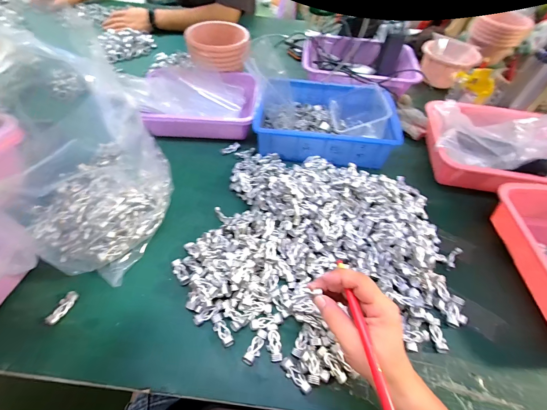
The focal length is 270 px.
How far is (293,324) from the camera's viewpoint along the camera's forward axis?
0.39 metres

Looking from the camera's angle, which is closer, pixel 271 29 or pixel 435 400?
pixel 435 400

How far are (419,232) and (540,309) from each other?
209 mm

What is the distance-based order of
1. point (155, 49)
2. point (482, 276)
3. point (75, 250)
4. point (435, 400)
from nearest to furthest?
point (435, 400), point (75, 250), point (482, 276), point (155, 49)

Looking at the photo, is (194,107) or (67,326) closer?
(67,326)

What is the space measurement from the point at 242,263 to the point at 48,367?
27.4 centimetres

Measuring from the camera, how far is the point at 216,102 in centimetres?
67.0

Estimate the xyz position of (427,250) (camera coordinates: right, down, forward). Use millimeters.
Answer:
(235, 70, 413)

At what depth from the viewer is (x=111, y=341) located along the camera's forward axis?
373mm

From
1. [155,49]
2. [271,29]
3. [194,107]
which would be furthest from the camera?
[271,29]

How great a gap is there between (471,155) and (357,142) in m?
0.23

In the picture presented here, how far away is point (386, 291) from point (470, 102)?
528 millimetres

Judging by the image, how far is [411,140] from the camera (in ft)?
2.18

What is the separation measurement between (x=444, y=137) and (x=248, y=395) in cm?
55.0

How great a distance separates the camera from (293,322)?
0.39 metres

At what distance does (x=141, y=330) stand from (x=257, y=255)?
0.20m

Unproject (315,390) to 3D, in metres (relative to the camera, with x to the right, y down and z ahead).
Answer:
(0.053, 0.238, 0.347)

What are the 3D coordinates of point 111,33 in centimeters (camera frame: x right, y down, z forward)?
(-50.2, -53.3, 83.9)

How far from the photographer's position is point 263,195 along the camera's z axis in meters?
0.47

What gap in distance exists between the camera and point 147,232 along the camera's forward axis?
1.478ft

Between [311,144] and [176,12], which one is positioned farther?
[176,12]

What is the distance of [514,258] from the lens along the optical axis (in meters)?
0.45

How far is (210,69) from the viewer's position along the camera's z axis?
65.1 cm
